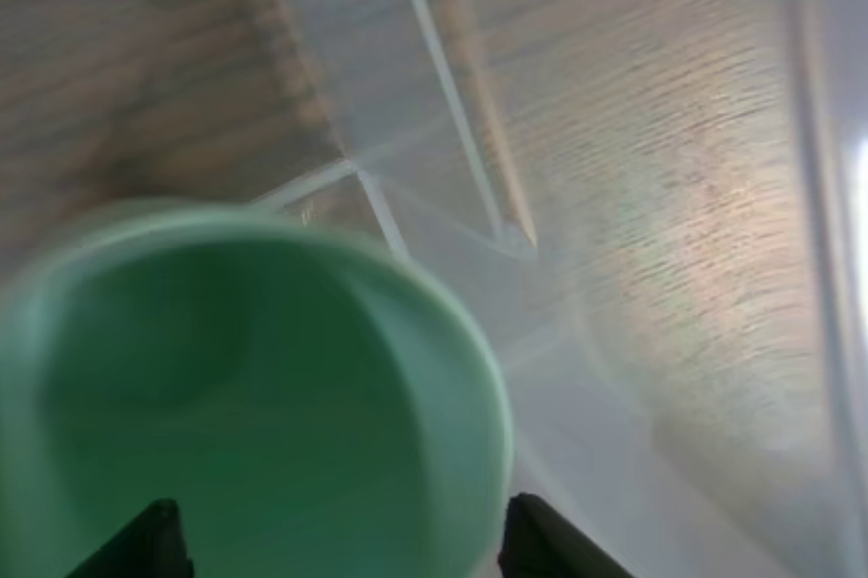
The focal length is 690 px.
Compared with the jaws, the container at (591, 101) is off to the right.
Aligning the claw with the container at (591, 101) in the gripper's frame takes 61 mm to the right and 39 mm up.
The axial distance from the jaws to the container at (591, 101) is 107 mm.
